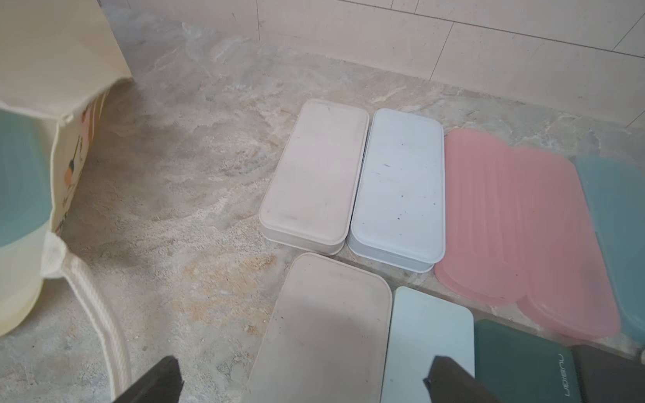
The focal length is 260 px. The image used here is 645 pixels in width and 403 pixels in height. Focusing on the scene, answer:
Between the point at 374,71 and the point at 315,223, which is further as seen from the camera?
the point at 374,71

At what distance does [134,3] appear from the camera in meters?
0.49

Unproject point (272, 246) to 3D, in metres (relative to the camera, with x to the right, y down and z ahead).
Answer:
(-0.051, 0.044, 0.261)

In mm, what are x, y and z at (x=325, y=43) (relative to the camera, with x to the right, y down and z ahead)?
(3, -259, 479)

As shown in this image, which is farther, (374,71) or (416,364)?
(374,71)

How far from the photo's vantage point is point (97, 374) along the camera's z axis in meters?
0.18

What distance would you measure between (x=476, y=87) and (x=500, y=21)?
0.08 meters

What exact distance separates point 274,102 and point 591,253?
0.41 m

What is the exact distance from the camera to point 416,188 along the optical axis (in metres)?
0.29

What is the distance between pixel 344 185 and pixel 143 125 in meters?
0.29

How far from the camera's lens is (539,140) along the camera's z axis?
0.39 metres

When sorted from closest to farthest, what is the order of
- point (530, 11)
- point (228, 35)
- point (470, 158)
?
point (470, 158), point (530, 11), point (228, 35)

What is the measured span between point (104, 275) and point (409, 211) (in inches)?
11.80

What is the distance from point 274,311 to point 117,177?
0.803 feet

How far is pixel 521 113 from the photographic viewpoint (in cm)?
42.0

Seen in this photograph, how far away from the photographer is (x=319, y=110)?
348mm

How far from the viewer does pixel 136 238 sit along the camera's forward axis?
25.3cm

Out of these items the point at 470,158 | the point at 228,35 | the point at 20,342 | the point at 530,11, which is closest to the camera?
the point at 20,342

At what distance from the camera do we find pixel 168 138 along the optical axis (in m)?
0.34

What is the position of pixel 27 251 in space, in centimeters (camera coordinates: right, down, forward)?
(-29.0, 4.6, 23.5)

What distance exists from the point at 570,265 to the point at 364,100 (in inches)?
12.03

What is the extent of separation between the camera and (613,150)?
15.26 inches

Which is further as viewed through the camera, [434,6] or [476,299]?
[434,6]
